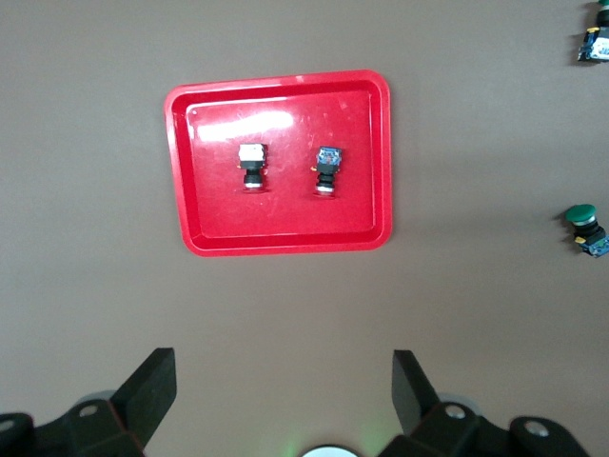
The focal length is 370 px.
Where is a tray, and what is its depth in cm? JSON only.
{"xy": [295, 114], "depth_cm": 56.4}
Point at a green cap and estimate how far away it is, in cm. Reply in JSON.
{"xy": [580, 213], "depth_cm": 54.9}
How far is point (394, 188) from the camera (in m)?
0.583
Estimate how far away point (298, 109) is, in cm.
56.2
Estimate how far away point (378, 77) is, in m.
0.517
